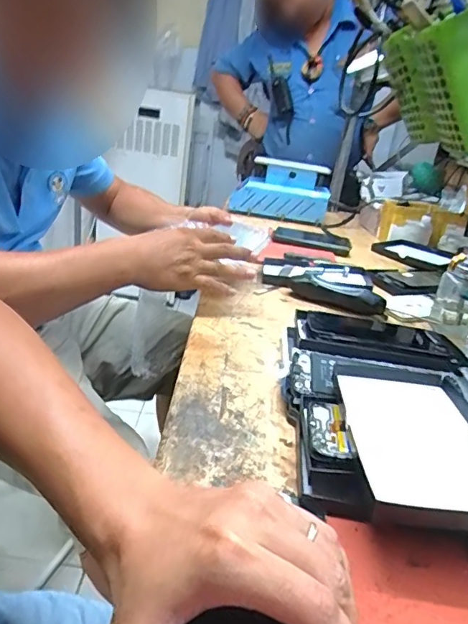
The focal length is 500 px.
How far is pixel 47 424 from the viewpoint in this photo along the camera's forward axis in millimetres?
306

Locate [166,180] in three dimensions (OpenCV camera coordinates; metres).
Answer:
(-0.276, -0.538, 2.046)

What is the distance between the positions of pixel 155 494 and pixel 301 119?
1.352 m

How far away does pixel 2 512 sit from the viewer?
1.193 meters

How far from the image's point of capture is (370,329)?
23.53 inches

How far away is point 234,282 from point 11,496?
0.934 m

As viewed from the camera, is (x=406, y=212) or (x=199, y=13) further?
(x=199, y=13)

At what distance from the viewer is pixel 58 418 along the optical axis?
311 millimetres

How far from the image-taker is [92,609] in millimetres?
449

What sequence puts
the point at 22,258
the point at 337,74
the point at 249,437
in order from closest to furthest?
the point at 249,437 → the point at 22,258 → the point at 337,74

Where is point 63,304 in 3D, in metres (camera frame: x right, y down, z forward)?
(-0.195, -0.009, 0.566)

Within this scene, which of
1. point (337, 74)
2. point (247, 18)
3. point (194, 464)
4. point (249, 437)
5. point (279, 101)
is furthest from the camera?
point (247, 18)

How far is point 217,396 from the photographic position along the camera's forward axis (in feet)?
1.564

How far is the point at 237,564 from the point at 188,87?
221.6cm

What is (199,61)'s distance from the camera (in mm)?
2221

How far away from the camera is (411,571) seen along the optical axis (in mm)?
315

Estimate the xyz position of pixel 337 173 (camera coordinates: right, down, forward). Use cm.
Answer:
(30.7, -41.0, 149.1)

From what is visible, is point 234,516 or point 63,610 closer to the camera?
point 234,516

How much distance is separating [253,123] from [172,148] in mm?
518

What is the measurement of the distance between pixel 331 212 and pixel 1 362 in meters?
1.138

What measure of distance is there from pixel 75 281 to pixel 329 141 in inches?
42.43

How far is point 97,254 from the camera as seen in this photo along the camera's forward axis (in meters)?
0.569

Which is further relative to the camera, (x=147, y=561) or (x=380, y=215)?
(x=380, y=215)
